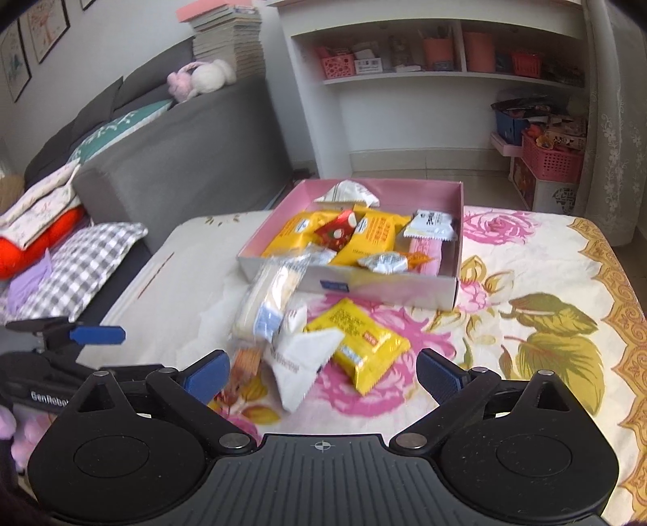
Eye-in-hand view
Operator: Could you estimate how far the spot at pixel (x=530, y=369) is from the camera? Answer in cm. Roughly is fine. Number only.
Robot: 22
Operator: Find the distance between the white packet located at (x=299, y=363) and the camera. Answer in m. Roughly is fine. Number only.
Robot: 0.24
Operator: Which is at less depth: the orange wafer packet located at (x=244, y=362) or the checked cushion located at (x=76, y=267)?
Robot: orange wafer packet
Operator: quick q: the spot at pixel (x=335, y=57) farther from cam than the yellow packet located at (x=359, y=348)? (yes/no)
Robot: yes
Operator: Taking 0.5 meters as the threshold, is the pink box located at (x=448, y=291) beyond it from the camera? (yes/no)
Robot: no
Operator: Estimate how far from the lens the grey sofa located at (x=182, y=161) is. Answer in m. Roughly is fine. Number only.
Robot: 0.66
